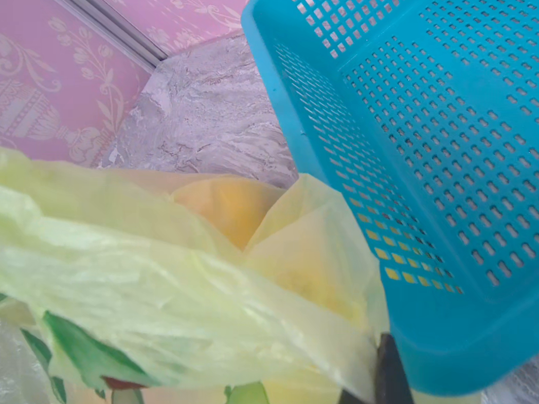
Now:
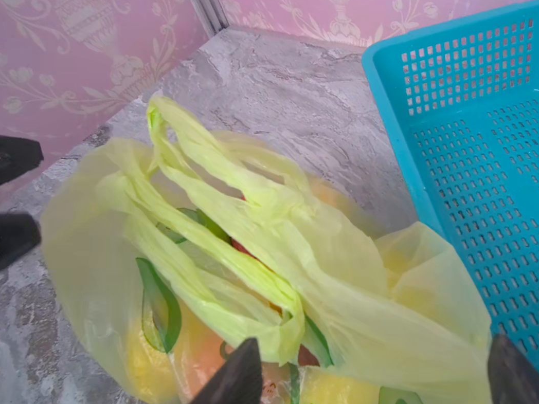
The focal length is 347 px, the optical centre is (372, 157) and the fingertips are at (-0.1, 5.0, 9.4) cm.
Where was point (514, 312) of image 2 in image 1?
[488, 230]
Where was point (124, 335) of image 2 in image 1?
out of view
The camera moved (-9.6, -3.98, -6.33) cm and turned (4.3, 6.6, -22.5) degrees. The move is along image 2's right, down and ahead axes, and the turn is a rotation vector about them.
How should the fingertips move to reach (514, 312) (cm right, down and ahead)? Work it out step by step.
Same point in image 1: (488, 230)
Lens distortion: small
With the camera's turn undone = (488, 230) rotated by (-4.3, -6.6, 22.5) degrees = (407, 286)
Disparity in x = 407 - 514 = -107 px
Pixels from centre = 407 - 372 = 35 px
Depth = (focal length × move right - pixels from centre × move ahead) / disparity = (347 × (-9.6) - 35 × (-6.33)) / (-107) = (-3331.2 - (-221.55)) / (-107) = -3109.65 / (-107) = 29.1 cm
Right of the camera ≈ 11.9 cm
Down from the camera ≈ 12.2 cm
From the fingertips = (right, down, depth) - fingertips = (11.9, 12.2, 29.1) - (-0.1, 5.0, 9.4) = (12.0, 7.2, 19.7) cm
Is that point where the fingertips would close? no
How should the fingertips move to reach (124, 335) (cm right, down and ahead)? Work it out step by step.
Same point in image 1: out of view, so can't triangulate
Depth by eye ≈ 24.4 cm
Right of the camera ≈ -17.5 cm
Down from the camera ≈ 11.8 cm
From the fingertips = (right, down, depth) - fingertips = (-17.5, 11.8, 24.4) - (-0.1, 5.0, 9.4) = (-17.4, 6.8, 15.0) cm
Is that point where the fingertips would close? no
